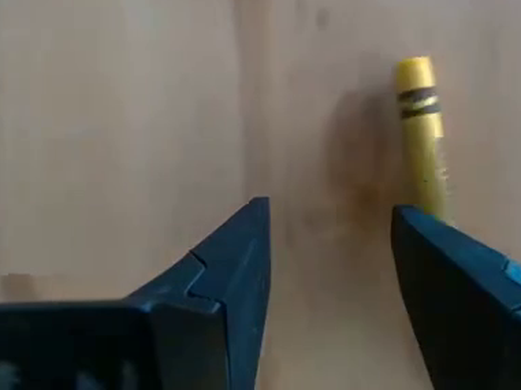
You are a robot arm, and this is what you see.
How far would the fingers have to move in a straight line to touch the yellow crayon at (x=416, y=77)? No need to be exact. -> 4 centimetres.
